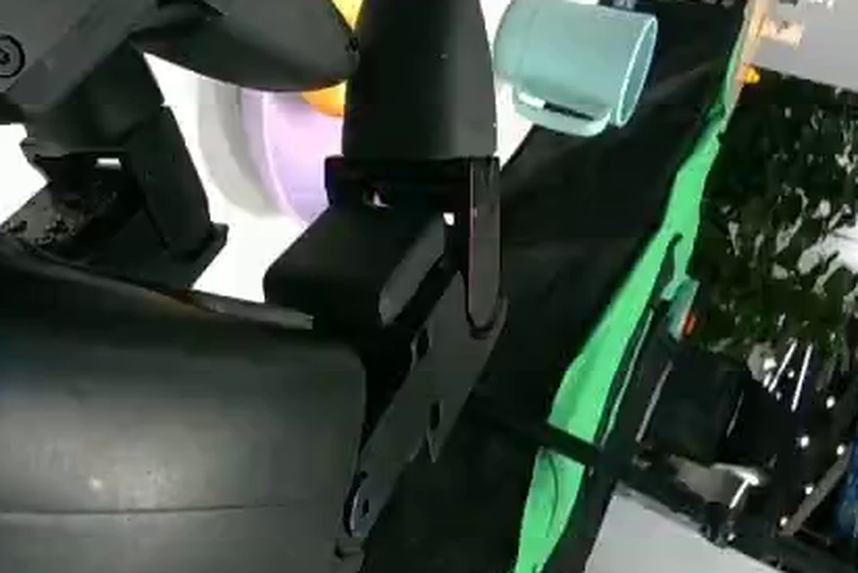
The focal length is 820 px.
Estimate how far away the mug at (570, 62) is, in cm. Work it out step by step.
Physical size: about 8.6 cm
Edge pixels: (557, 129), (582, 5)
Size in pixels = sqrt((582 - 557)^2 + (129 - 5)^2) = 126 px
Distance = focal length * physical size / size in pixels = 820 * 8.6 / 126 = 56.0 cm
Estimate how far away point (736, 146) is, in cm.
347.2
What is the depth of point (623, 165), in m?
1.02
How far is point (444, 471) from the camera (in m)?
0.86
